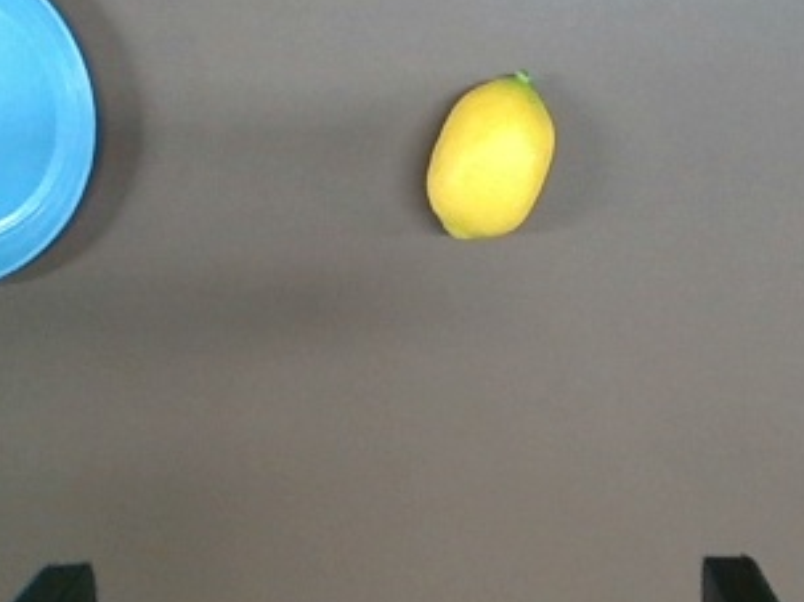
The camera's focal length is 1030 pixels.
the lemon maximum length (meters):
0.091
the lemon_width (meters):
0.057
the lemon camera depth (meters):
0.517
